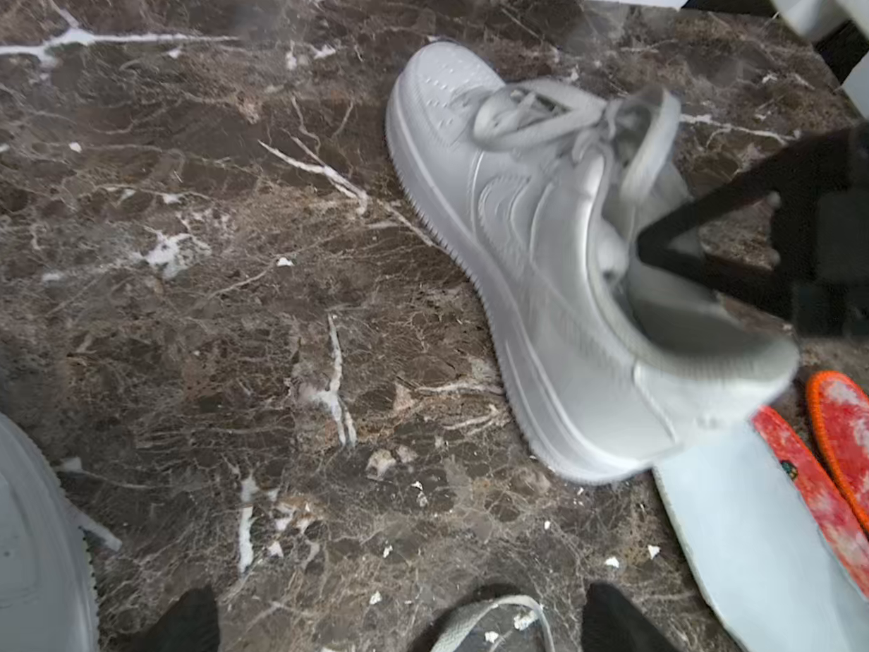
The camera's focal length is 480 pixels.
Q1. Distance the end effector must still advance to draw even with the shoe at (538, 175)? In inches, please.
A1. 6.8in

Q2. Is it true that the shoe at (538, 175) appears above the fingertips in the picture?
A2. yes

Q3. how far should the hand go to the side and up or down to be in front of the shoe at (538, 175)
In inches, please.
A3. 2.7in right, 2.0in up

